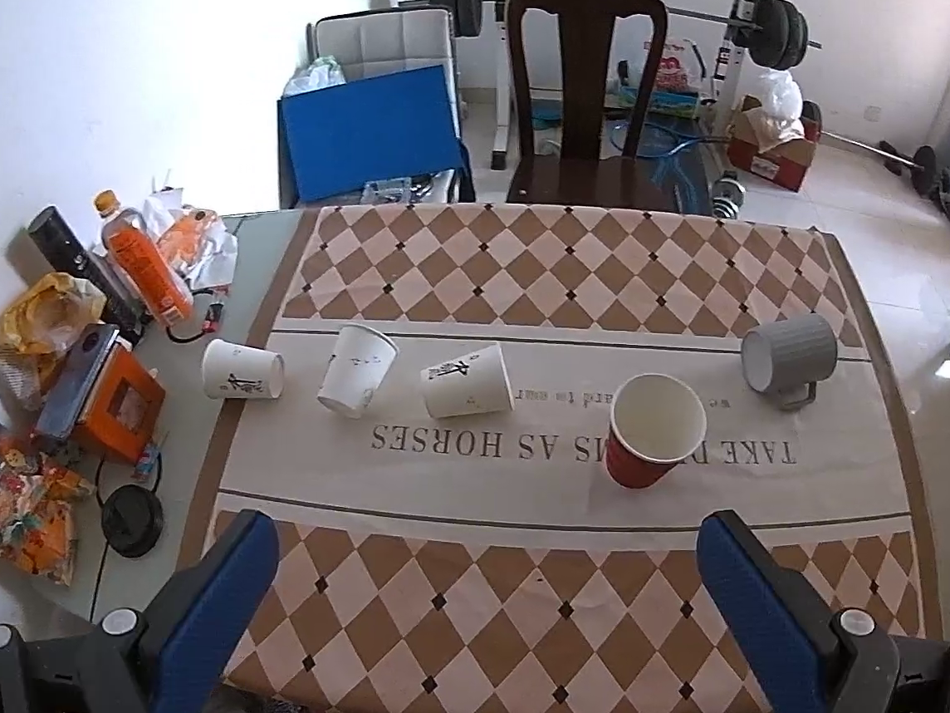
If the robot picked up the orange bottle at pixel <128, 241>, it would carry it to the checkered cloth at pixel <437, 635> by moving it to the right in the frame.
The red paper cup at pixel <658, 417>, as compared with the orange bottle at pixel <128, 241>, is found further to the right in the image.
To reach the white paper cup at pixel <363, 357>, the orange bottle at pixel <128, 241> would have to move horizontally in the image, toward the right.
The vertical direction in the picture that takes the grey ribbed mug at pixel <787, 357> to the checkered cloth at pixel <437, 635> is down.
